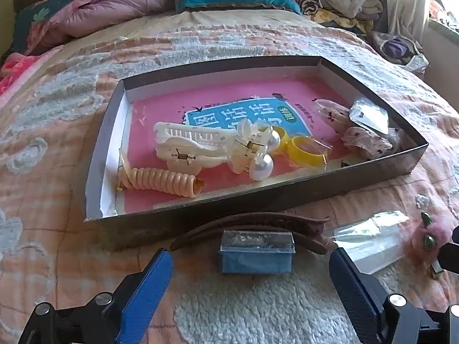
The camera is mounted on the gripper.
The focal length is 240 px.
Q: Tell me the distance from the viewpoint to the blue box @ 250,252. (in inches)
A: 5.1 in.
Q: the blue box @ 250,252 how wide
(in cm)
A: 2.5 cm.
